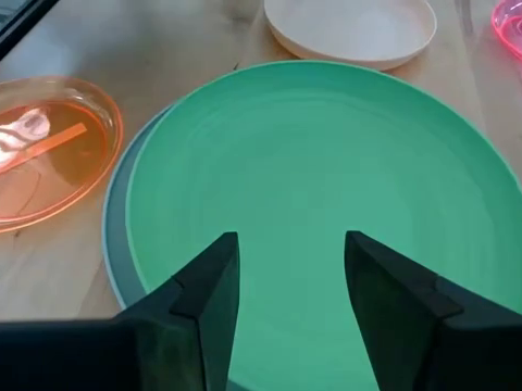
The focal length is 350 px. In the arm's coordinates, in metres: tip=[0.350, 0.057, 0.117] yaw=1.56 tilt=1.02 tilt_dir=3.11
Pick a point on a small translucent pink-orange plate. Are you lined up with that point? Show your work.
Small translucent pink-orange plate: at (12, 152)
Spot straight below the gripper: (268, 349)
Error right in the image ≈ -0.199 m
Error up in the image ≈ 0.145 m
Image right, in the arm's axes = (cos(yaw), sin(yaw)) = (cos(1.56), sin(1.56)) = (0.011, 1.000)
Image up, in the arm's axes = (-sin(yaw), cos(yaw)) = (-1.000, 0.011)
Move = error right × image right + error up × image up = -0.199 × (0.011, 1.000) + 0.145 × (-1.000, 0.011) = (-0.147, -0.197) m
New position = tip + move = (0.350, 0.057) + (-0.147, -0.197) = (0.203, -0.140) m
Length of the move = √((-0.147)² + (-0.197)²) = 0.246 m
Lined up (within 0.02 m)? 0.246 ≥ 0.02, so no
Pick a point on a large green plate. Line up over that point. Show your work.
Large green plate: at (307, 151)
Spot straight below the gripper: (268, 349)
Error right in the image ≈ 0.033 m
Error up in the image ≈ 0.143 m
Image right, in the arm's axes = (cos(yaw), sin(yaw)) = (cos(1.56), sin(1.56)) = (0.011, 1.000)
Image up, in the arm's axes = (-sin(yaw), cos(yaw)) = (-1.000, 0.011)
Move = error right × image right + error up × image up = 0.033 × (0.011, 1.000) + 0.143 × (-1.000, 0.011) = (-0.143, 0.035) m
New position = tip + move = (0.350, 0.057) + (-0.143, 0.035) = (0.207, 0.092) m
Length of the move = √((-0.143)² + 0.035²) = 0.147 m
Lined up before the move (within 0.02 m)? 0.147 ≥ 0.02, so no
